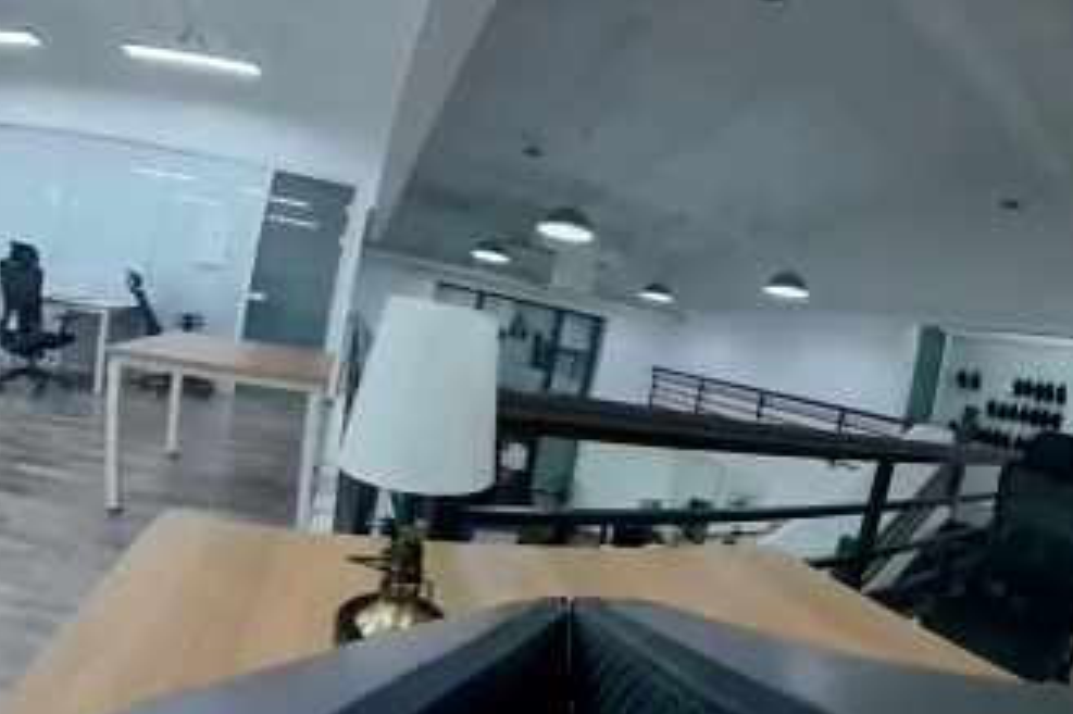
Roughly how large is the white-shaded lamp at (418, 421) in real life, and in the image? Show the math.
Real span ≈ 17.1 cm
Edges: (416, 494), (423, 302)
Span in the image = sqrt((423 - 416)^2 + (494 - 302)^2) = 192 px
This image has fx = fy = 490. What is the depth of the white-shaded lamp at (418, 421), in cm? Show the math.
Depth = focal length * real span / span in the image = 490 * 17.1 / 192 = 43.6 cm
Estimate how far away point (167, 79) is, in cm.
365.7
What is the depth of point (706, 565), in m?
0.876
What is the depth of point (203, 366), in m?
1.792
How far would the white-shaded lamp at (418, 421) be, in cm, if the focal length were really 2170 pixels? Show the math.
Depth = focal length * real span / span in the image = 2170 * 17.1 / 192 = 193.3 cm
